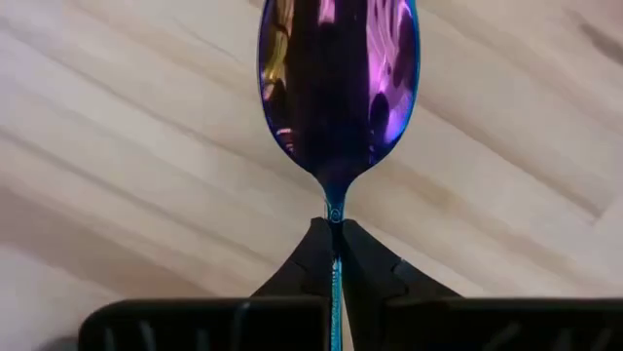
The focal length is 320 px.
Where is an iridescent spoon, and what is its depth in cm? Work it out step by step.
Location: (338, 58)
Opposite edges: (265, 111), (411, 111)
Apparent span = 411 − 265 = 146 px
Actual span ≈ 4.6 cm
Depth = focal length × actual span / apparent span = 320 × 4.6 / 146 = 10.1 cm
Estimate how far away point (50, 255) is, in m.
0.159
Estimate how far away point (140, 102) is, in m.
0.142
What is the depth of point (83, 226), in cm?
15.5
